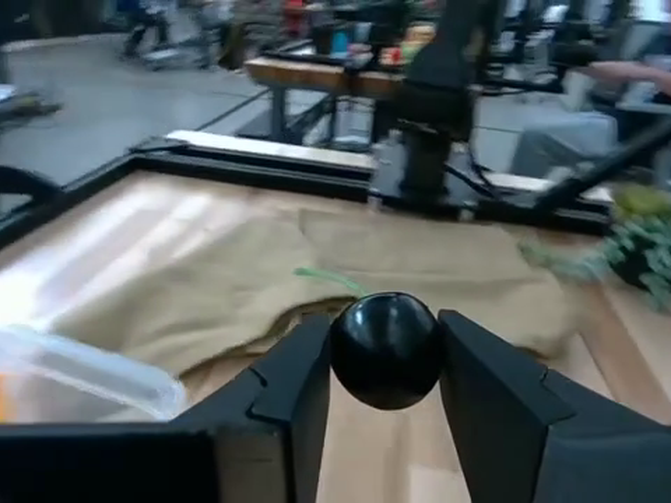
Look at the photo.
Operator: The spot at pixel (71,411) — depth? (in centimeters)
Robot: Roughly 26.1 centimeters.
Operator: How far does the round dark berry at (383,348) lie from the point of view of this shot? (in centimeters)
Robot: Roughly 9.3 centimeters.
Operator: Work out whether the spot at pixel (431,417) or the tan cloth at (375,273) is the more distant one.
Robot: the tan cloth at (375,273)
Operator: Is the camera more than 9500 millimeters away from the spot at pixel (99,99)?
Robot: Nope
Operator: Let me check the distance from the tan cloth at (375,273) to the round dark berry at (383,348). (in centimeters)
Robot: roughly 31.8 centimeters
